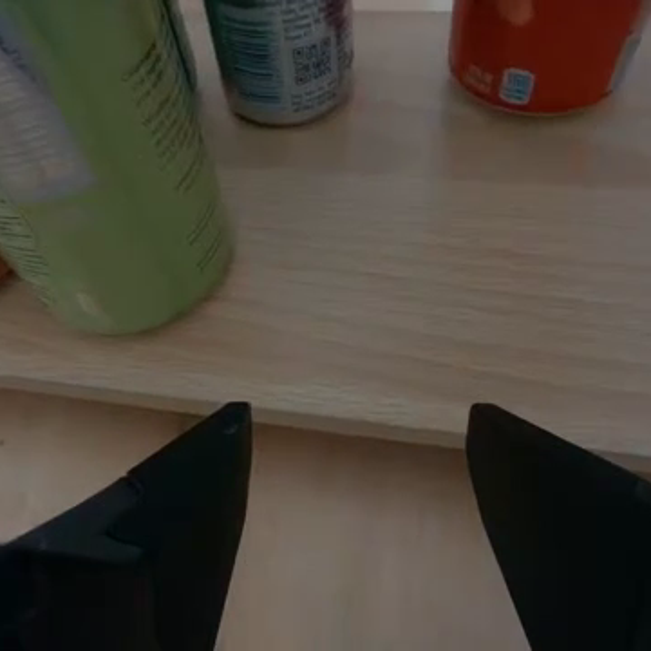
### Would a small pan to the left move the green can located at column 31, row 91 closer to the edge of the picture?
no

### Suppose the red can located at column 537, row 51 and the green can located at column 31, row 91 traded spots. Would the red can located at column 537, row 51 then be farther from the camera than the green can located at column 31, row 91?
no

### If a tool sits on the left side of the red can located at column 537, row 51 in the camera's view and pushes it sideways, will the red can located at column 537, row 51 move away from the gripper?
yes

### Suppose the green can located at column 31, row 91 and the red can located at column 537, row 51 traded spots. Would the green can located at column 31, row 91 then be nearer the camera than the red can located at column 537, row 51?
no

